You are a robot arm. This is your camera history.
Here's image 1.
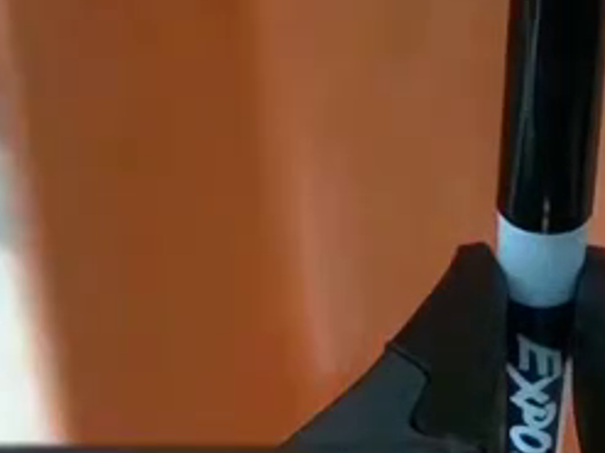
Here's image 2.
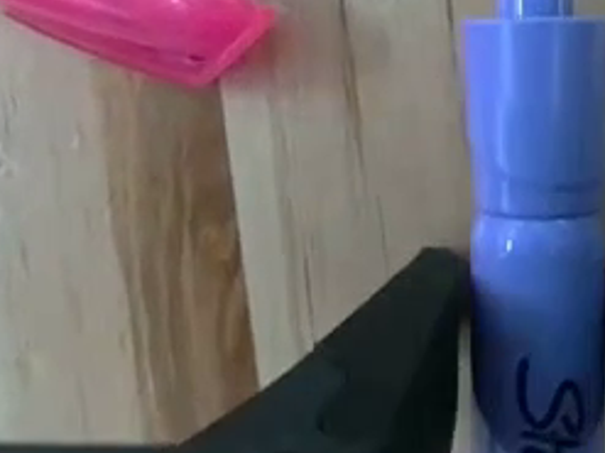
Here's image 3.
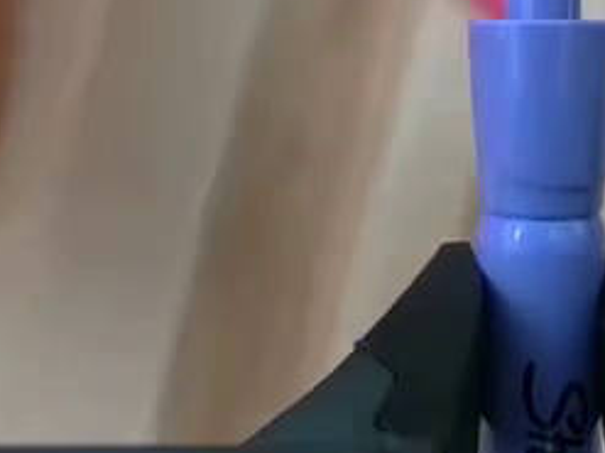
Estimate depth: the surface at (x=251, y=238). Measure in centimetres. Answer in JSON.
{"result_cm": 23.6}
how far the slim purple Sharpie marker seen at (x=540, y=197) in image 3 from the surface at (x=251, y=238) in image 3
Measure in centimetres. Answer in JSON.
{"result_cm": 15.6}
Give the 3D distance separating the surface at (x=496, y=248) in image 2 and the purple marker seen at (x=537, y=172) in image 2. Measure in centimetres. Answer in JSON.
{"result_cm": 0.9}
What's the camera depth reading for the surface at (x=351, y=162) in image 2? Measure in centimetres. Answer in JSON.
{"result_cm": 8.4}
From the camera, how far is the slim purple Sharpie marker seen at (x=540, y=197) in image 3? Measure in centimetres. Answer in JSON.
{"result_cm": 8.5}
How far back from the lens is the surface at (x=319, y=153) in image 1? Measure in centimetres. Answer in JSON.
{"result_cm": 19.4}
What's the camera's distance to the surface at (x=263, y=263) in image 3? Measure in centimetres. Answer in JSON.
{"result_cm": 23.6}
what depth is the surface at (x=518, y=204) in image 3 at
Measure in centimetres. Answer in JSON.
{"result_cm": 8.7}
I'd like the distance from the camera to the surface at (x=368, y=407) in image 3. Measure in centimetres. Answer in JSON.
{"result_cm": 6.5}
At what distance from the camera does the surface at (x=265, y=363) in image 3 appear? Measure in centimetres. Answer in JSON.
{"result_cm": 23.8}
